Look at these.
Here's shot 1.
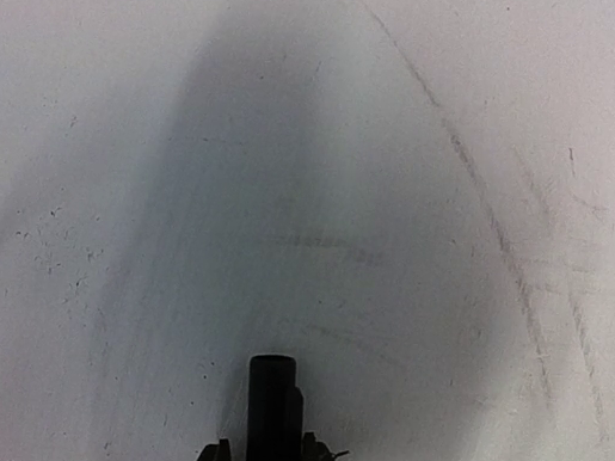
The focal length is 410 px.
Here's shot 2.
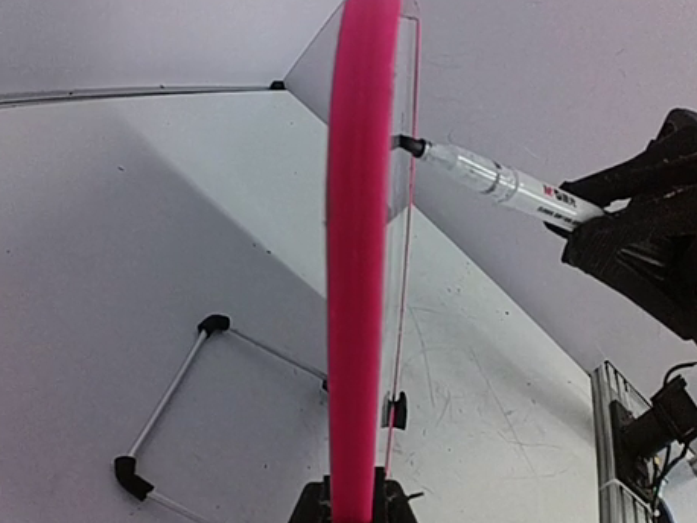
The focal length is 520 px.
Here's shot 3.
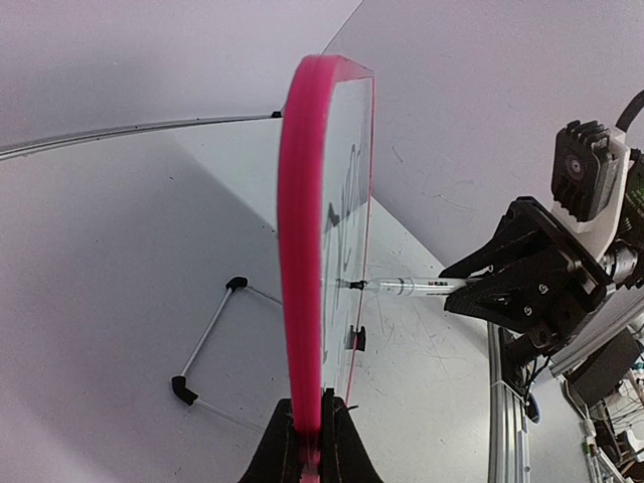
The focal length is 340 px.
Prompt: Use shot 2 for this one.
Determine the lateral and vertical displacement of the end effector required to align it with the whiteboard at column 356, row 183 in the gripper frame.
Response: left by 0.0 in, up by 2.7 in

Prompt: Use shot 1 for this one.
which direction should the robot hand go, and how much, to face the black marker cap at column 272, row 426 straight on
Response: right by 0.0 in, up by 0.4 in

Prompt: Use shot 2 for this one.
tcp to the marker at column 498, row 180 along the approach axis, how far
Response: approximately 2.2 in

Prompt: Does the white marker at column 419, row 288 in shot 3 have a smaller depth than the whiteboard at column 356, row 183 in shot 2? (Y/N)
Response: N

